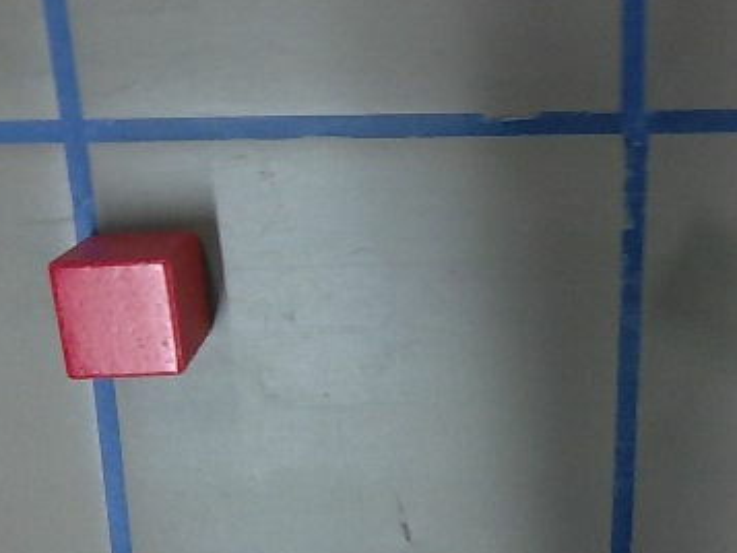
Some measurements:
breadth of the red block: 0.064 m
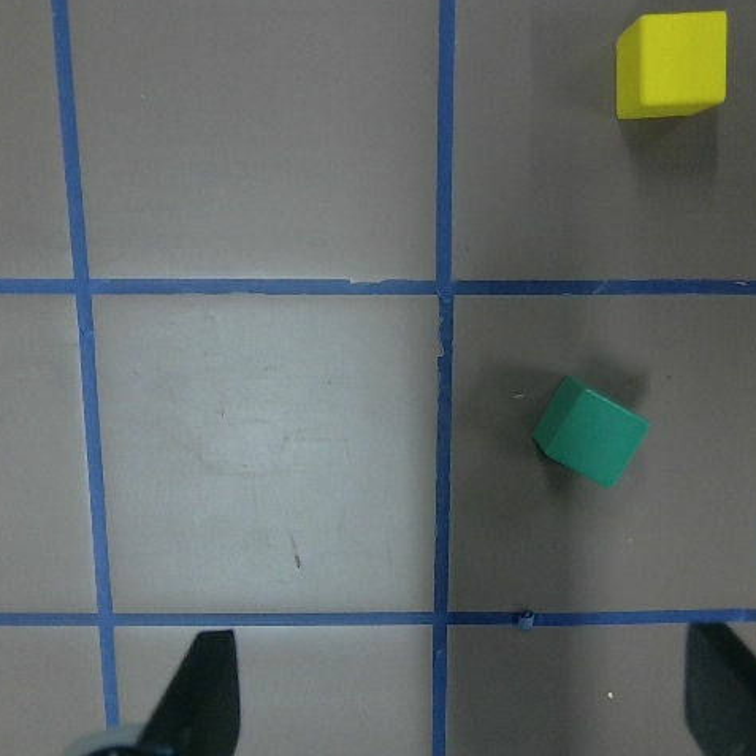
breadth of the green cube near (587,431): 0.060 m
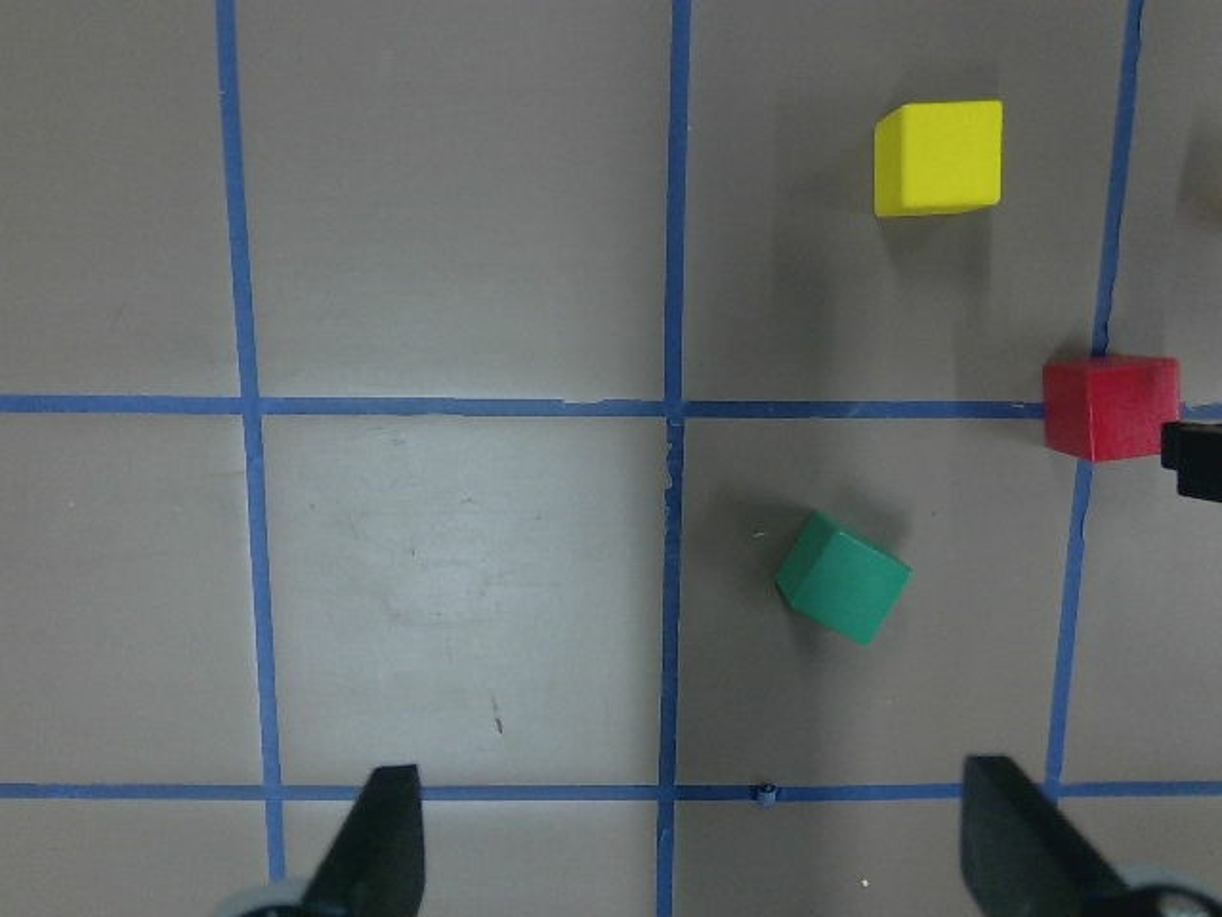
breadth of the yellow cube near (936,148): 0.062 m
